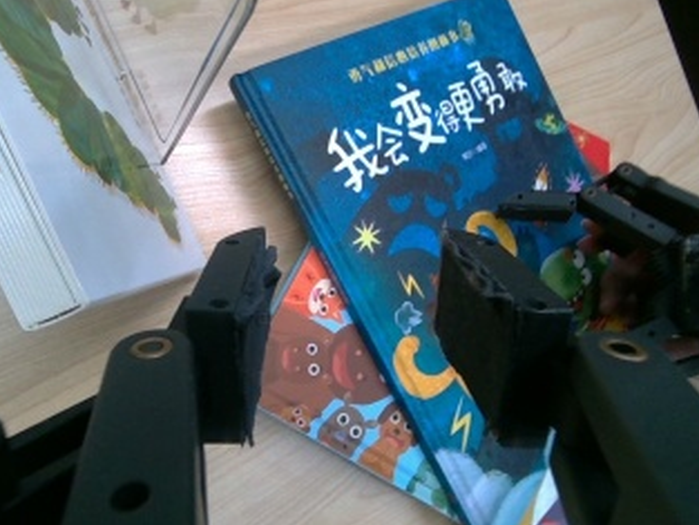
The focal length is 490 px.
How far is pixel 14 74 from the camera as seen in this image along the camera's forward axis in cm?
11.2

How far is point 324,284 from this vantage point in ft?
0.805

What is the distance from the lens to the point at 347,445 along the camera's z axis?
24.0 cm

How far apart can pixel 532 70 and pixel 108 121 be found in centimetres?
28.4

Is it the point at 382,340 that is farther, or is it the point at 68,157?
the point at 382,340

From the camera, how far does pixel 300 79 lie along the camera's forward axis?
0.246 m

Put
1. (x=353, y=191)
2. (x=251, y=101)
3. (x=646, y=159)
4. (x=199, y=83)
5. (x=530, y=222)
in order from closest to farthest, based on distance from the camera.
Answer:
(x=199, y=83)
(x=251, y=101)
(x=353, y=191)
(x=530, y=222)
(x=646, y=159)

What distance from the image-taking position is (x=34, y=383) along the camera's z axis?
192mm

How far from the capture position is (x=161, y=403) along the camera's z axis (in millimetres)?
61

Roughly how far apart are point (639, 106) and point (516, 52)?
189 millimetres

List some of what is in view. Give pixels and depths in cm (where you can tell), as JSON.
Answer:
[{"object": "white book", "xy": [43, 161], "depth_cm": 10.8}, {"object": "clear divider", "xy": [179, 48]}]

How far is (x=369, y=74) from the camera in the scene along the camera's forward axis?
0.269 m

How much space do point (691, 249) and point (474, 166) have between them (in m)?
0.116

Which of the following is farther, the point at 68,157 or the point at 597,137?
the point at 597,137

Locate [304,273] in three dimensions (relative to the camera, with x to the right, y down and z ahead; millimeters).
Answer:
(-23, 6, 240)

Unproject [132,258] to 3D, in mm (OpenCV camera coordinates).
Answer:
(-64, -1, 137)

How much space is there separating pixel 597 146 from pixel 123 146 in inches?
14.09

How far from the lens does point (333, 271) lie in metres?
0.241
